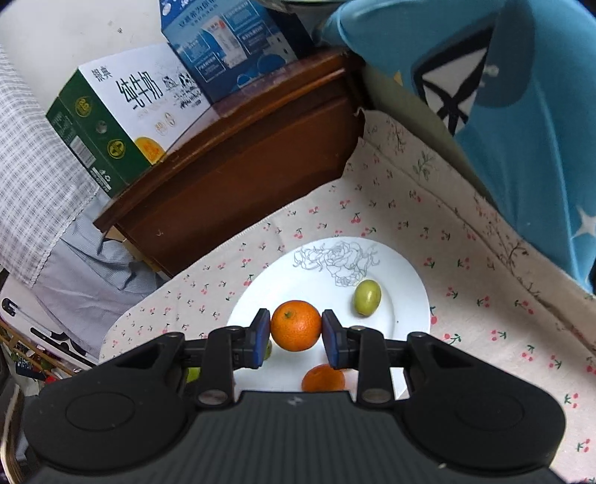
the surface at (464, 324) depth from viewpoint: 0.182m
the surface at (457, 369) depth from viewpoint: 0.060m
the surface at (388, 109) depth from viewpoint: 0.276m
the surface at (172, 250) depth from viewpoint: 0.466m
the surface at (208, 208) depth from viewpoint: 0.417m
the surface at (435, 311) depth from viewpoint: 0.206m
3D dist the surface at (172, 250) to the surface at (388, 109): 0.412m
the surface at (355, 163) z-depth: 0.356m
